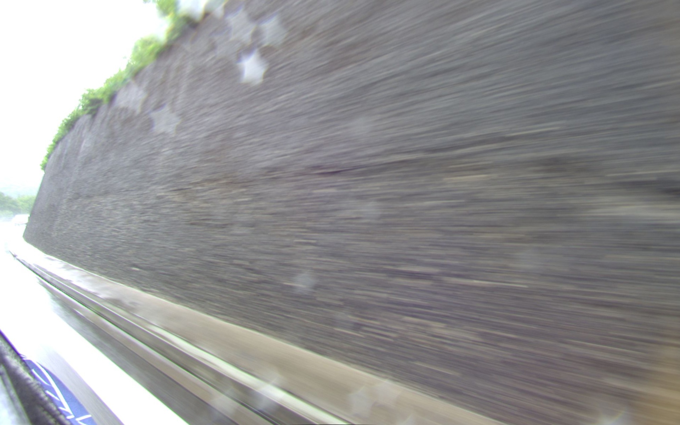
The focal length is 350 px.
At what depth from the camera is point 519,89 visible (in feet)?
8.93

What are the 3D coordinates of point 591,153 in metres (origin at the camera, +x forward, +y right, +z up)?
(2.30, 1.67, 0.37)

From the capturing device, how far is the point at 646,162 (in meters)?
2.09

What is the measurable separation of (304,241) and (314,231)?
0.15 m

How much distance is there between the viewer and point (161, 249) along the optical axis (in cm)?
610

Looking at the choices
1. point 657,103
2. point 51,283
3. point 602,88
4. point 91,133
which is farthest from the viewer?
point 91,133

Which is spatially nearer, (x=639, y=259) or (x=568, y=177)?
(x=639, y=259)

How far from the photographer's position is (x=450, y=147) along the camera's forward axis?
293 cm

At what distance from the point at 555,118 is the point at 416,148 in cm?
109

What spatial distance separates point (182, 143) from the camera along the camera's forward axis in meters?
6.82

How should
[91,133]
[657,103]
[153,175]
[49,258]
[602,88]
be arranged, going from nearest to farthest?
[657,103] < [602,88] < [153,175] < [49,258] < [91,133]

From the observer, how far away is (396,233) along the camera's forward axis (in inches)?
123

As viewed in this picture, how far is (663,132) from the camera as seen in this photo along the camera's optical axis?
6.75 ft

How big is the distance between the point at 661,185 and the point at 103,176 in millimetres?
12355

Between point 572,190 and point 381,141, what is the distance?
169 cm

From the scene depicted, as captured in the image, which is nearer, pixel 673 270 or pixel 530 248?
pixel 673 270

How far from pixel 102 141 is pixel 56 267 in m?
4.18

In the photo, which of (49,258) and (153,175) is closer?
(153,175)

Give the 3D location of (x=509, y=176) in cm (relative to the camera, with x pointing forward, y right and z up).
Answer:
(260, 129, 25)

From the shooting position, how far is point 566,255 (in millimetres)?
2224

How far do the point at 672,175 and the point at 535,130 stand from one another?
81 centimetres

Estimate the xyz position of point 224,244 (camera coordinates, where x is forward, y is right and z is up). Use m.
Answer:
(4.89, -1.52, -0.44)

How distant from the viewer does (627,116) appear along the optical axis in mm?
2206
